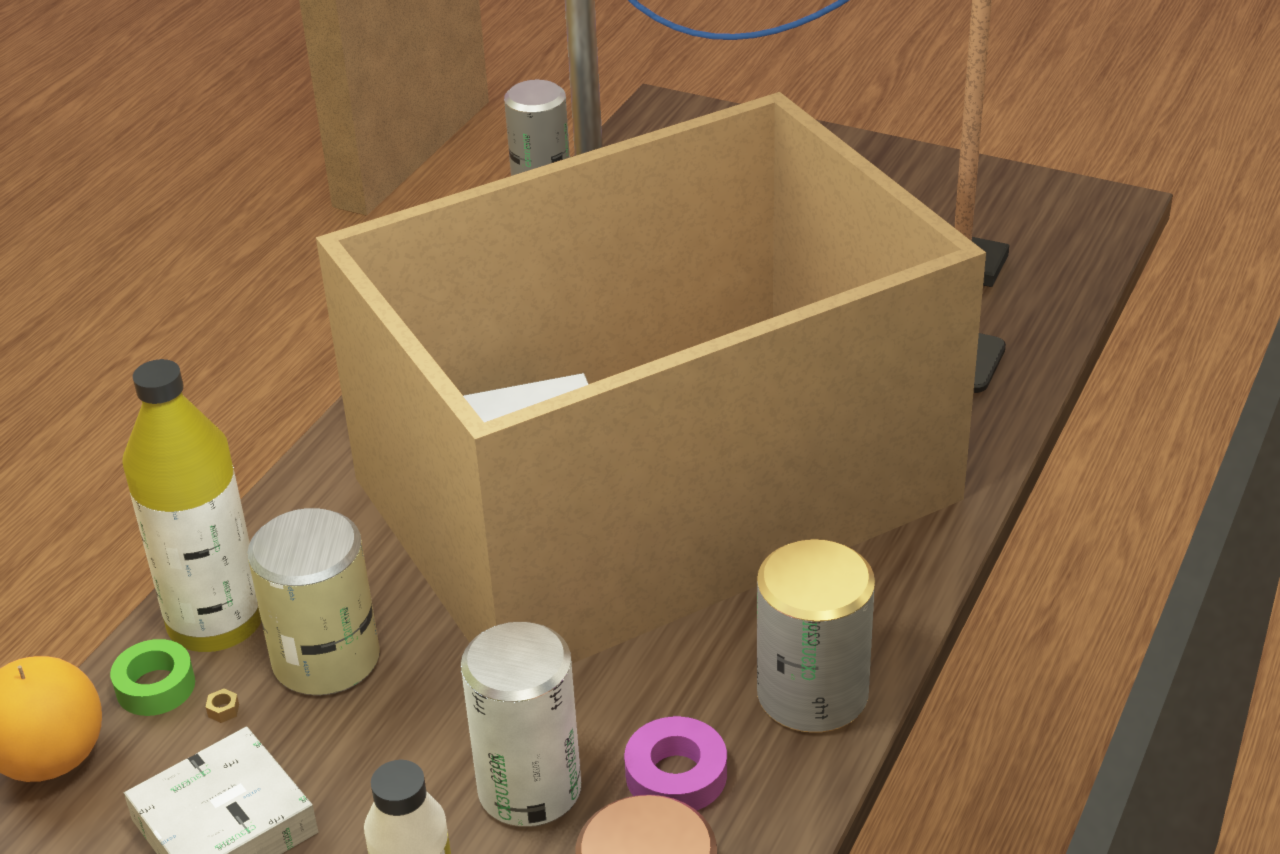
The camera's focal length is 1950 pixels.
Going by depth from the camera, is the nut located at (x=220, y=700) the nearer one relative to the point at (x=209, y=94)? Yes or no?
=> yes
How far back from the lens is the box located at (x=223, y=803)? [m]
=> 1.21m
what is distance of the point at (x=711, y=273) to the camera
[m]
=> 1.54m
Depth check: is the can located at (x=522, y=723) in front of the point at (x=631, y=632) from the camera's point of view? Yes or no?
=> yes
